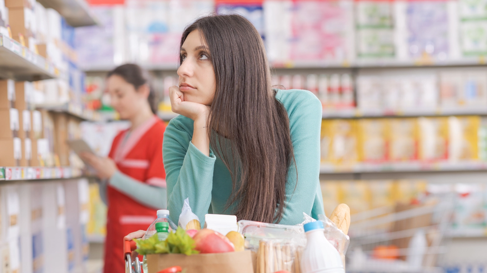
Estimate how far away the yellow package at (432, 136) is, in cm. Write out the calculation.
Endpoints: (432, 117), (433, 161)
Real size ~ 27.6 cm
Size in the image = sqrt((433 - 432)**2 + (161 - 117)**2) = 44 px
Focal length ~ 1030 px
Distance = focal length * real size / size in the image = 1030 * 27.6 / 44 = 646.1 cm
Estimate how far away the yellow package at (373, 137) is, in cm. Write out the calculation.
Endpoints: (372, 118), (374, 162)
Real size ~ 27.6 cm
Size in the image = sqrt((374 - 372)**2 + (162 - 118)**2) = 44 px
Distance = focal length * real size / size in the image = 1030 * 27.6 / 44 = 646.1 cm
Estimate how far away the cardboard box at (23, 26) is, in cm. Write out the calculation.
Endpoints: (19, 7), (19, 41)
Real size ~ 9.7 cm
Size in the image = 41 - 7 = 34 px
Distance = focal length * real size / size in the image = 1030 * 9.7 / 34 = 293.9 cm
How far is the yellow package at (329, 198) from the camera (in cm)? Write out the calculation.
Endpoints: (323, 180), (328, 217)
Real size ~ 23.5 cm
Size in the image = sqrt((328 - 323)**2 + (217 - 180)**2) = 37 px
Distance = focal length * real size / size in the image = 1030 * 23.5 / 37 = 654.2 cm
